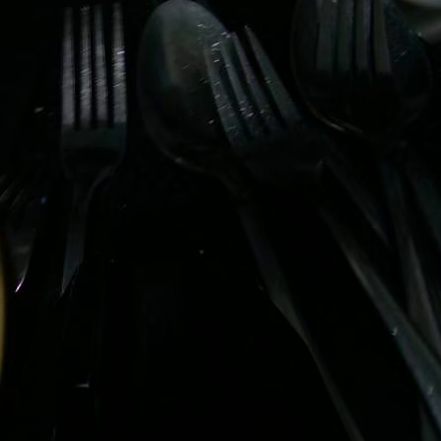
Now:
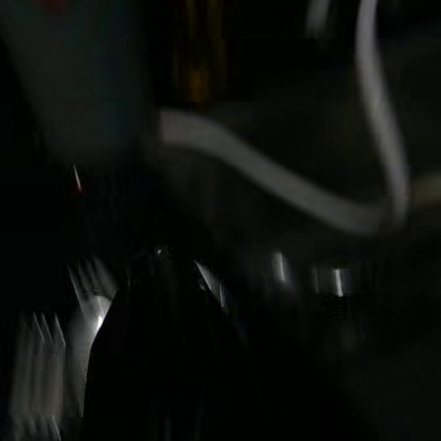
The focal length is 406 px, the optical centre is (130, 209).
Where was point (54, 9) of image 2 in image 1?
out of view
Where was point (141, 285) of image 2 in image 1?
on the gripper
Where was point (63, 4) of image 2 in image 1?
out of view
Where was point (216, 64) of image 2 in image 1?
out of view
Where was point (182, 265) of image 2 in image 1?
on the gripper
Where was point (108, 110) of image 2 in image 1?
out of view
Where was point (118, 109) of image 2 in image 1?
out of view
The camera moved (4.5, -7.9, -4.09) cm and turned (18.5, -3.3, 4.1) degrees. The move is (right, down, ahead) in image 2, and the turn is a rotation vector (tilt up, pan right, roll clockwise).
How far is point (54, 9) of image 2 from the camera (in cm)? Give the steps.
Match in image 1: out of view, so can't triangulate
Depth by eye ≈ 29.0 cm
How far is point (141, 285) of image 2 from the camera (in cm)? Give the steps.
Match in image 1: it moves with the camera, so can't triangulate
Depth by eye ≈ 8.9 cm
